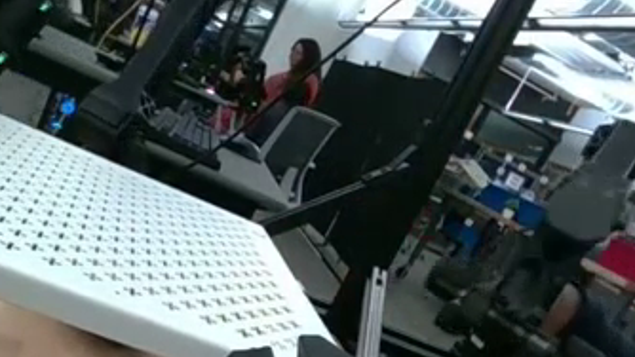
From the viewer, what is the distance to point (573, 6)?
429.0 cm

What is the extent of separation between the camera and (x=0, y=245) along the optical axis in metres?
0.207

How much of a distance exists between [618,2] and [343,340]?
4.142m

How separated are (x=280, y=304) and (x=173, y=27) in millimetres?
483

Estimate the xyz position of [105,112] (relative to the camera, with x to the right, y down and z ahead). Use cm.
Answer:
(-24.0, -7.5, 68.1)

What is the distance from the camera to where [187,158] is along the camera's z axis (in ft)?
3.942

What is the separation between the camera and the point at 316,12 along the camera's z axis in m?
4.509

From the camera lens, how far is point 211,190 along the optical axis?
1.212 metres

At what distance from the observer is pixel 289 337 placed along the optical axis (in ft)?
0.886

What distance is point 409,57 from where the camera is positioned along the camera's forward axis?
4548 mm

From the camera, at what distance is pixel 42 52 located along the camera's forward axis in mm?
1196

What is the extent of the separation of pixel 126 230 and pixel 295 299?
98 mm

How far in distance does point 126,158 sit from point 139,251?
0.455m

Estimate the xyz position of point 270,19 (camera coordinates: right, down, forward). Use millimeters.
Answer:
(-348, -1103, 4467)

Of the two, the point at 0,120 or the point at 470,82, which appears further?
the point at 470,82

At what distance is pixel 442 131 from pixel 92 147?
455 mm

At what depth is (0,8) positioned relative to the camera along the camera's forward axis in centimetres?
48.1

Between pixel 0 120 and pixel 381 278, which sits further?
pixel 381 278

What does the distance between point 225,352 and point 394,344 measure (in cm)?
73.1

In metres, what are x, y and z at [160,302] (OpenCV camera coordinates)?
(-0.062, 0.049, 0.233)
